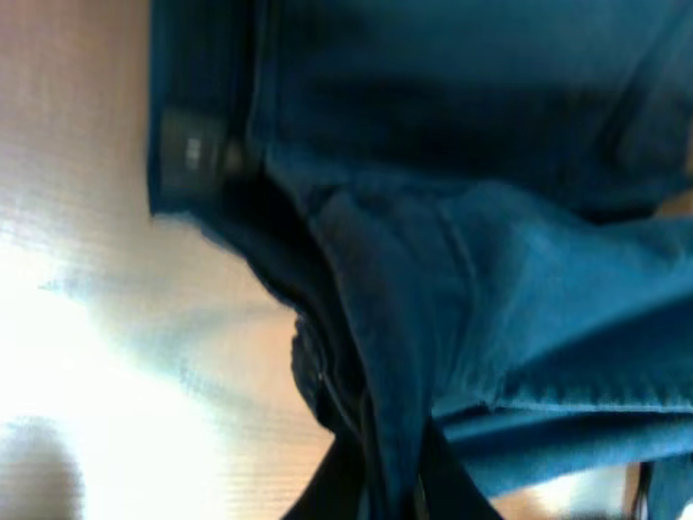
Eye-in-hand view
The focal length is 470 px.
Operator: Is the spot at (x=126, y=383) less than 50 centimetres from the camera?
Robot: yes
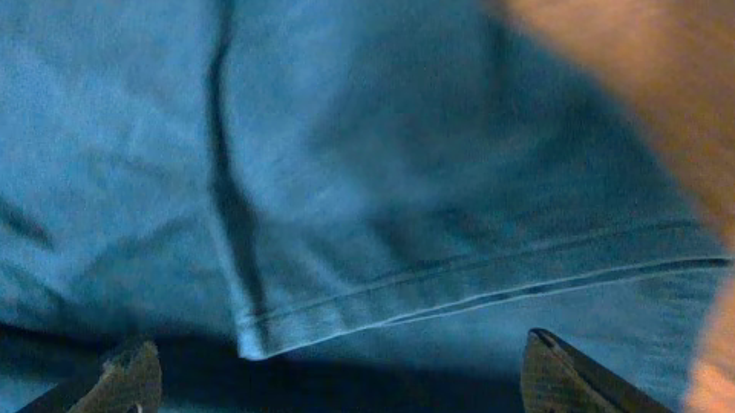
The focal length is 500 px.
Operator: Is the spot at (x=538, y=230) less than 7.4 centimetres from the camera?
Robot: no
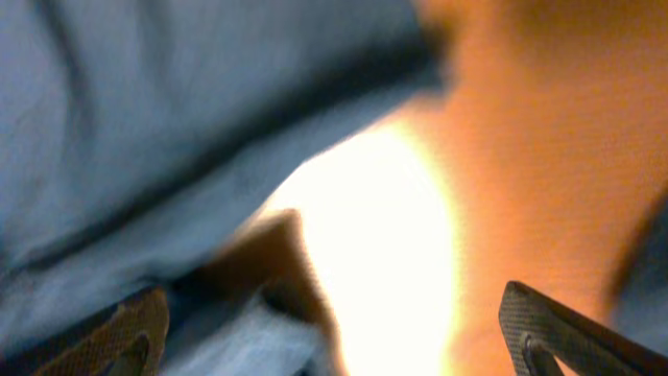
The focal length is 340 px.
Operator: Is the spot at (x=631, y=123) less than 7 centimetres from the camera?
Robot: no
